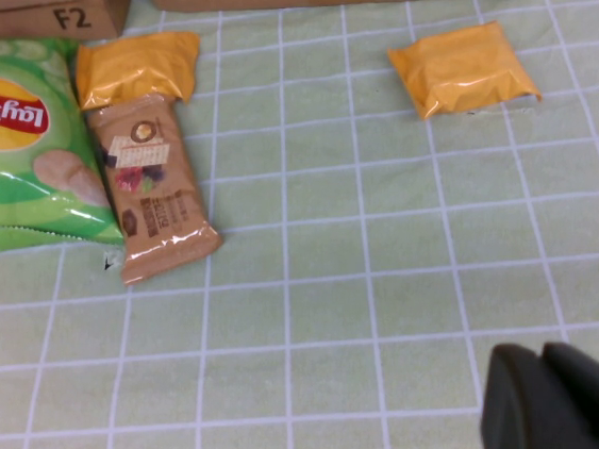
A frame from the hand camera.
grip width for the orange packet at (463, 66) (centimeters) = 7.3
